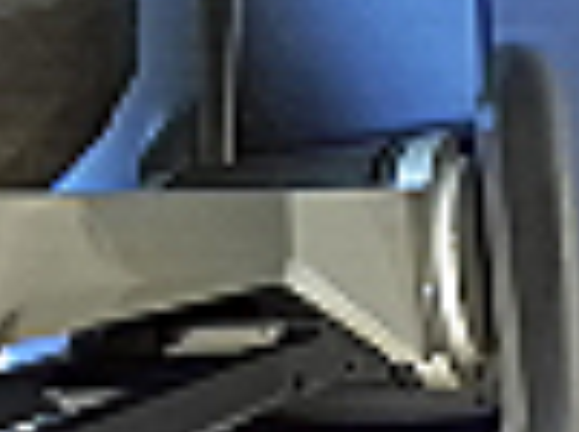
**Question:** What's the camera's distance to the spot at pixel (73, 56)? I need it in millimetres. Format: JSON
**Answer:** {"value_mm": 348}

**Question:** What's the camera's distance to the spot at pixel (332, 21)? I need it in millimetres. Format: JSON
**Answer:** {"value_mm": 496}

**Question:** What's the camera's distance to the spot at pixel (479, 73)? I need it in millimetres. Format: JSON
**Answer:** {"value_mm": 395}

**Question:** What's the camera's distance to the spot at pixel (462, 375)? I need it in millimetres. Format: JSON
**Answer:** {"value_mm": 344}

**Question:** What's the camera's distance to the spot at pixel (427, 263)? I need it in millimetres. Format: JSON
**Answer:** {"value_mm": 318}

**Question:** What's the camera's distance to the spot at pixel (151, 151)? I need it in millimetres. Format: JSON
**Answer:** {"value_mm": 507}

